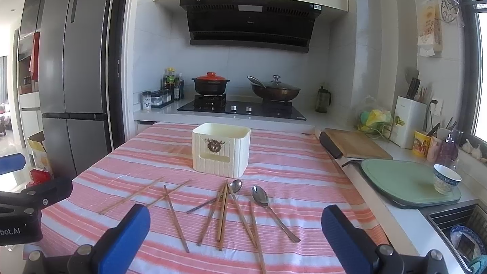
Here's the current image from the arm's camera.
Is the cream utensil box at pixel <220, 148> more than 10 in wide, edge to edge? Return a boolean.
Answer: False
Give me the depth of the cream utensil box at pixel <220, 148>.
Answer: Around 23.1 in.
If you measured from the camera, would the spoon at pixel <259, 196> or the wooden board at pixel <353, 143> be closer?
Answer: The spoon.
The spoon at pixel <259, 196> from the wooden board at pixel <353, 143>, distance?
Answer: Around 19.2 in.
